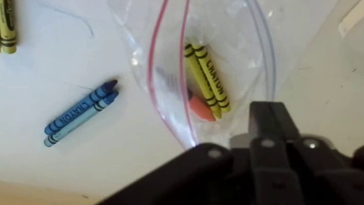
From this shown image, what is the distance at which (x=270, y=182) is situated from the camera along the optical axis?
9.8cm

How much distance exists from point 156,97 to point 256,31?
0.09 metres

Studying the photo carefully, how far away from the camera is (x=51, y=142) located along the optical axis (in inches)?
12.73

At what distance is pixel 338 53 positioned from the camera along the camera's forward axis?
0.26 metres

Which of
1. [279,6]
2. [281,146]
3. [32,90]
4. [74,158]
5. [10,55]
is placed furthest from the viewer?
[74,158]

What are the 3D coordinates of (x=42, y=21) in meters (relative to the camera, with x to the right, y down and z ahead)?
(-0.089, -0.052, 0.245)

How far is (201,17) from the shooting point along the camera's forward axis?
23.9 cm

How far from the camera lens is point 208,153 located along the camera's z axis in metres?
0.12

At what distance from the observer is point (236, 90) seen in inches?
11.24

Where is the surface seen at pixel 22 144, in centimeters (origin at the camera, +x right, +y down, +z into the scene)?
(-13.8, 3.6, 33.7)

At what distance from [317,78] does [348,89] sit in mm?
28

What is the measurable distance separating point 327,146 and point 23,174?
318 millimetres

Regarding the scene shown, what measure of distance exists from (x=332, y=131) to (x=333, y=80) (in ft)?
0.20

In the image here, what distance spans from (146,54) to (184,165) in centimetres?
15.8

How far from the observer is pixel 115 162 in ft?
1.16

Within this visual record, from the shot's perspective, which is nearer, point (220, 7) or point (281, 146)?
point (281, 146)

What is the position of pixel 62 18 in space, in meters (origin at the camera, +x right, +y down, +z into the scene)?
(-0.076, -0.053, 0.242)

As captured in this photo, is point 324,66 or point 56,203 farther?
point 56,203

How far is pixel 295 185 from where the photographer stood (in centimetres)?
9.7

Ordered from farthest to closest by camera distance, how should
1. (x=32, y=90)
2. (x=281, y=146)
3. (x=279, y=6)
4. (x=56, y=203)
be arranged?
(x=56, y=203), (x=32, y=90), (x=279, y=6), (x=281, y=146)

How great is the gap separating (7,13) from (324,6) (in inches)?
7.65

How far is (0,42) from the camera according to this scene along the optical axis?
251mm

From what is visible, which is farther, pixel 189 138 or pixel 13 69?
pixel 189 138
